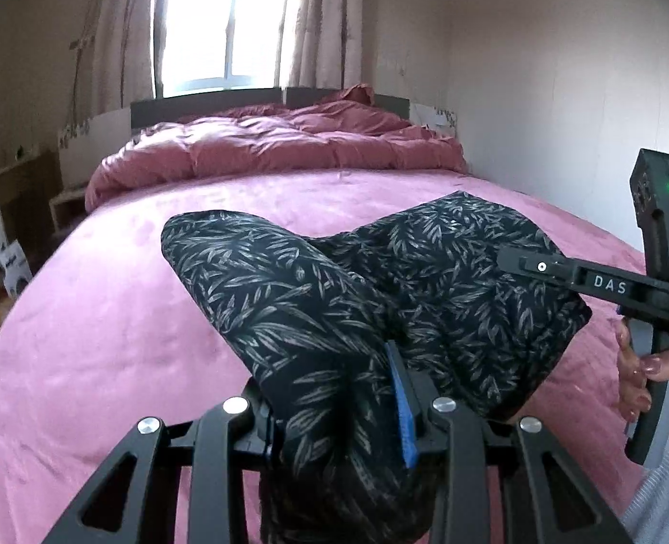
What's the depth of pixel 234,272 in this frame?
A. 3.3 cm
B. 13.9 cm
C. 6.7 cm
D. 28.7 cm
B.
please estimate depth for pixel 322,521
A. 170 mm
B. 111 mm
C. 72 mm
C.
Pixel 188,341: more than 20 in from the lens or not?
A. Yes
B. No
B.
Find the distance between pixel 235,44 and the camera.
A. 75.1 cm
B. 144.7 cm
B.
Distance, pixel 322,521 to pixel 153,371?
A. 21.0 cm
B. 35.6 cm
A.
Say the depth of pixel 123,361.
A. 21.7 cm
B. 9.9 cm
A.
